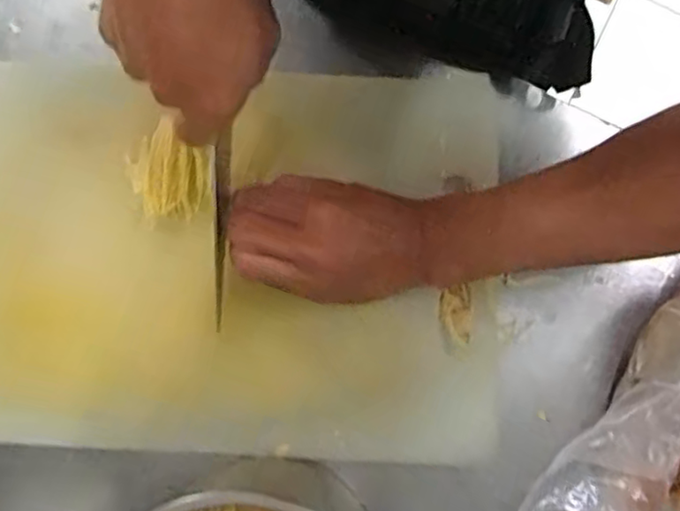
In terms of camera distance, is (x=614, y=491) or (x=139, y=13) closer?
(x=139, y=13)

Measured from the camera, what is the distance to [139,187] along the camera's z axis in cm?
42.4

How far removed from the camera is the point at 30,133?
1.477 ft

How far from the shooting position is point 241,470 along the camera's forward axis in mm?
422

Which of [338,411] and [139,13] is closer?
[139,13]

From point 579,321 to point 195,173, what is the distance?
0.935 ft

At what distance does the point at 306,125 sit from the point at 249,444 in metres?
0.217

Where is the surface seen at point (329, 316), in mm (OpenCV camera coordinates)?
(-7, 41, 426)

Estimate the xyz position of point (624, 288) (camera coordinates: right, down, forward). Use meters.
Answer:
(0.199, 0.022, 0.437)

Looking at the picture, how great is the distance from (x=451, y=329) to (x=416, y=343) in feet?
0.084

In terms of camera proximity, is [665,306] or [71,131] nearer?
[665,306]

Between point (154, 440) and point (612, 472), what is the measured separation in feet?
0.878

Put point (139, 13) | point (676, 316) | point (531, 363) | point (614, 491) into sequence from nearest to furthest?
point (139, 13), point (614, 491), point (676, 316), point (531, 363)

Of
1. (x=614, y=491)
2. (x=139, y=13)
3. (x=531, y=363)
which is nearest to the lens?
(x=139, y=13)

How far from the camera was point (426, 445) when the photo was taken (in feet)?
1.336

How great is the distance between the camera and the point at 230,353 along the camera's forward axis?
16.07 inches

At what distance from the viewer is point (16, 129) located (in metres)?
0.450

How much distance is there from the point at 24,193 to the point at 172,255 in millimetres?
121

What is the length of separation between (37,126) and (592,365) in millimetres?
430

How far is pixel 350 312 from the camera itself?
16.81 inches

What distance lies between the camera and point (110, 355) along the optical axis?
424 millimetres

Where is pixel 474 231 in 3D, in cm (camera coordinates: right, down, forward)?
(7.9, -1.5, 36.3)

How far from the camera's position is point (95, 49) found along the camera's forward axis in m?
0.452
